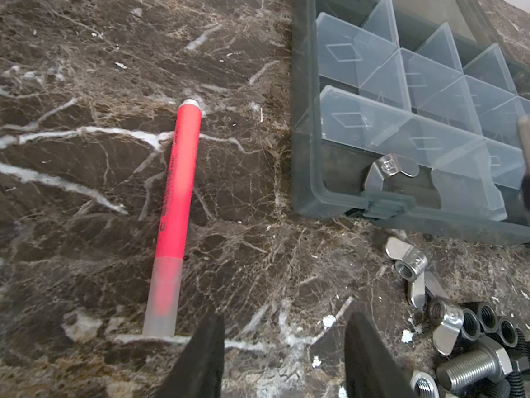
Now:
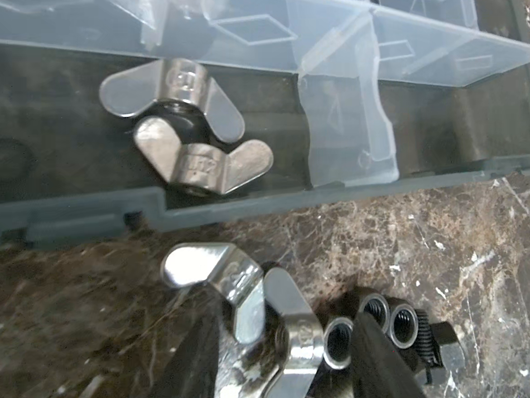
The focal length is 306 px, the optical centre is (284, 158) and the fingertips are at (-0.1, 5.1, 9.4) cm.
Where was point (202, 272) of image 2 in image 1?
[401, 254]
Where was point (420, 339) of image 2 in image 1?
[520, 347]
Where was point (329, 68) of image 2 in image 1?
[449, 167]
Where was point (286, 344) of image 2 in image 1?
[440, 311]
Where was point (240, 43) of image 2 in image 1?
[414, 148]
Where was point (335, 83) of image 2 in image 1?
[452, 176]
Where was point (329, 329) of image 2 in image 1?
[463, 313]
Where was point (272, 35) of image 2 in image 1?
[432, 146]
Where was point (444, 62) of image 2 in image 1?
[518, 171]
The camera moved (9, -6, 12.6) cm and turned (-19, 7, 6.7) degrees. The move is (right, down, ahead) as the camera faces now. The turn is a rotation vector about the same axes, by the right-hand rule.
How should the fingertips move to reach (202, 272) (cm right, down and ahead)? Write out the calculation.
Match in image 1: (401, 254)
Lens distortion: small
Corrected for the turn = (401, 254) rotated by (19, -7, -6.7) degrees = (360, 137)
Parallax in x = 360 - 202 = 158 px
Pixels from centre = 360 - 284 = 76 px
Depth = (focal length * move right - pixels from centre * move ahead) / parallax = (306 * 9 - 76 * 12.6) / 158 = (2754 - 957.6) / 158 = 1796.4 / 158 = 11.4 cm
Right of the camera ≈ -3.0 cm
Down from the camera ≈ 3.9 cm
Offset = (right, down, depth) - fingertips = (-3.0, 3.9, 11.4) - (-0.1, 5.1, 9.4) = (-2.9, -1.2, 2.0) cm
Between the fingers? no
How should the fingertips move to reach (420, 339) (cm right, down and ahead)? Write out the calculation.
Match in image 1: (520, 347)
Lens distortion: small
Corrected for the turn = (520, 347) rotated by (19, -7, -6.7) degrees = (455, 198)
Parallax in y = 198 - 339 = -141 px
Pixels from centre = 198 - 158 = 40 px
Depth = (focal length * move down - pixels from centre * move ahead) / parallax = (306 * (-6) - 40 * 12.6) / (-141) = (-1836 - 504) / (-141) = -2340 / (-141) = 16.6 cm
Right of the camera ≈ 7.4 cm
Down from the camera ≈ 9.2 cm
Offset = (right, down, depth) - fingertips = (7.4, 9.2, 16.6) - (-0.1, 5.1, 9.4) = (7.5, 4.1, 7.2) cm
Between the fingers? no
